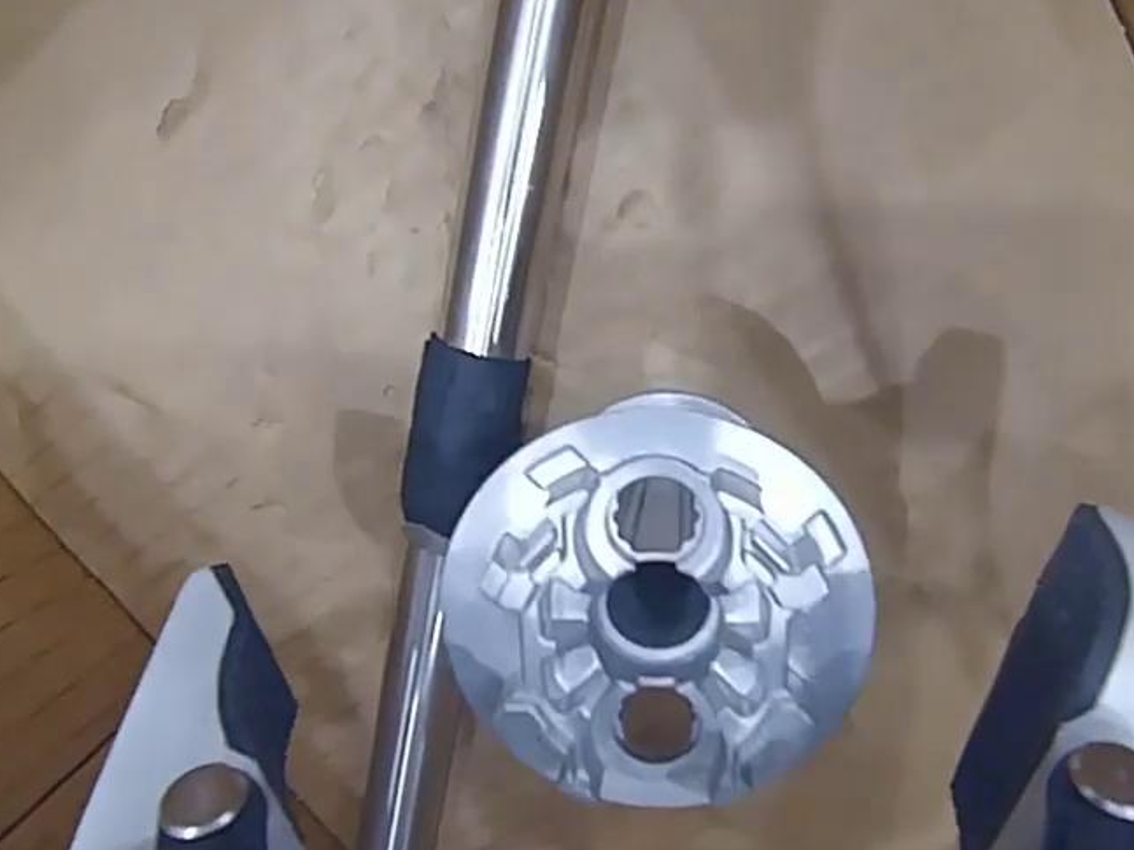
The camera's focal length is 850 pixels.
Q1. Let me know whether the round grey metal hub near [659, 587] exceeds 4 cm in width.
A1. Yes.

